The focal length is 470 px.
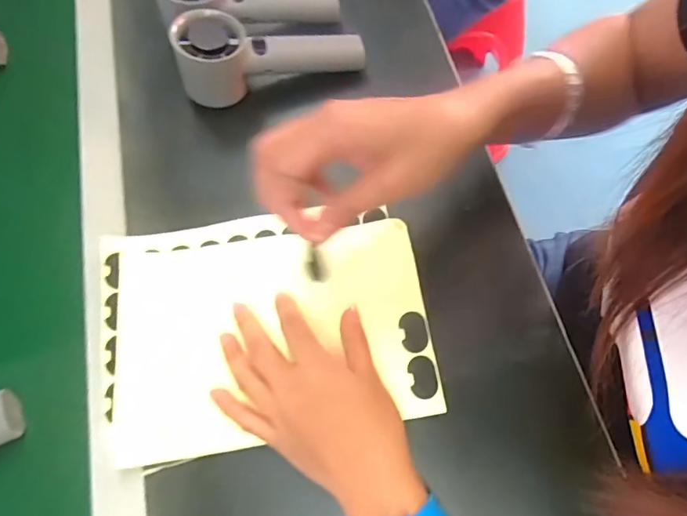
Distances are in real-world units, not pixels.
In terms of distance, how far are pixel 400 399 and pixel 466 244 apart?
0.517 feet

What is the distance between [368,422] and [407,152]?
0.154m

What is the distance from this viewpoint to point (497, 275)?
1.351ft

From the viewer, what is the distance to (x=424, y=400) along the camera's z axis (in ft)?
1.057

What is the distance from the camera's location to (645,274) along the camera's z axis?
0.786ft

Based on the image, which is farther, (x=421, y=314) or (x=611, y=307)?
(x=421, y=314)

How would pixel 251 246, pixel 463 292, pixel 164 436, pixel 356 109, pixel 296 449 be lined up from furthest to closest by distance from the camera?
1. pixel 463 292
2. pixel 251 246
3. pixel 164 436
4. pixel 296 449
5. pixel 356 109

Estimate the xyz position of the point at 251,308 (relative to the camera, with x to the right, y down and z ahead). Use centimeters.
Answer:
(-6.6, 3.7, 35.0)

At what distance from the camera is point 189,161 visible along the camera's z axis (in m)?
0.426

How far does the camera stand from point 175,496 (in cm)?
31.5

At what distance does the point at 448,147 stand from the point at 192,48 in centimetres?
24.9

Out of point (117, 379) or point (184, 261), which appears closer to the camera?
point (117, 379)

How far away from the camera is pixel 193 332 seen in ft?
1.144

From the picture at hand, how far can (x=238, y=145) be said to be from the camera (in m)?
0.451

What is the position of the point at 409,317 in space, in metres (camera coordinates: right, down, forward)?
(0.048, 0.044, 0.341)

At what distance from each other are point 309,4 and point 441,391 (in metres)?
0.368

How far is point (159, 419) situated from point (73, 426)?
92 mm

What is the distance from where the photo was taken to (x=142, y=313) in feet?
1.160

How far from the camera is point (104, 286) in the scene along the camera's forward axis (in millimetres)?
360

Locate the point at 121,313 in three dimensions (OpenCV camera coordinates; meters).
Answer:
(-0.157, 0.039, 0.354)

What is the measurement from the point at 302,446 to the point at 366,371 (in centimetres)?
5.8

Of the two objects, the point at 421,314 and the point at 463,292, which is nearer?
the point at 421,314

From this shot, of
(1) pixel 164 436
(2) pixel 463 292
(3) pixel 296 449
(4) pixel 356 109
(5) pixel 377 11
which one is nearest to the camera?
(4) pixel 356 109
